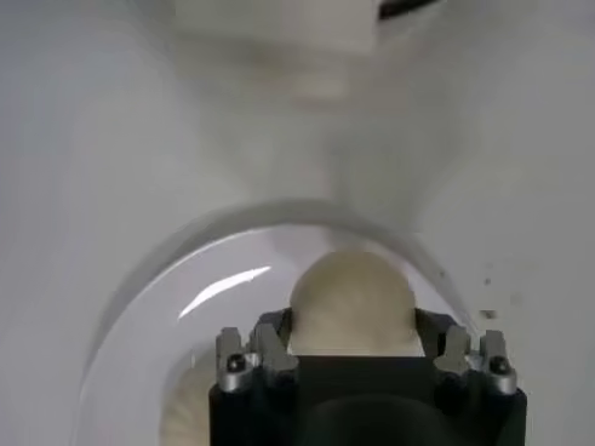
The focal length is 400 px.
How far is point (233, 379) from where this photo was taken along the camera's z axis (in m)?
0.14

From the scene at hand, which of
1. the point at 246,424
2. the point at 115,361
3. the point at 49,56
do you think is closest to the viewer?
the point at 246,424

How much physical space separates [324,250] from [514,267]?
0.636 feet

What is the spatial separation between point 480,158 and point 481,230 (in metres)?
0.07

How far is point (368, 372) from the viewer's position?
0.489ft

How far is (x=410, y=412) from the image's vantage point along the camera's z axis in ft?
0.41

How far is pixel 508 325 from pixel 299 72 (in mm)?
317

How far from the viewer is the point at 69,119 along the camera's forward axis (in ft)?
1.19

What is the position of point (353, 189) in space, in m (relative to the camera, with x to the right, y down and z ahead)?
(0.053, -0.031, 0.371)

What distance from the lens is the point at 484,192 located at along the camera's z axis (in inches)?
14.90

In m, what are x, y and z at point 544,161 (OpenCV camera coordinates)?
(0.254, -0.063, 0.385)

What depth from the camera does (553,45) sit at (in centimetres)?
39.7

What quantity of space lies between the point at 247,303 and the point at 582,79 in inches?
16.33

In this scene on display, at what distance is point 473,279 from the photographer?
370 millimetres

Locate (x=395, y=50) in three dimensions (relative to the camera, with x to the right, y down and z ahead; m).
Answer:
(0.098, -0.171, 0.386)

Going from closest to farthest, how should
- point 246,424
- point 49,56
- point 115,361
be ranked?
point 246,424 → point 115,361 → point 49,56

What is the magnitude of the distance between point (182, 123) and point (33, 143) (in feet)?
0.41

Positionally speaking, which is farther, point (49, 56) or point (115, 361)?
point (49, 56)

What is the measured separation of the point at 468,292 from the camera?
1.210 feet

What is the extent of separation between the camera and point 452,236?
373 millimetres

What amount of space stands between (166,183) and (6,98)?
0.15m

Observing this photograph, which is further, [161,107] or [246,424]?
[161,107]
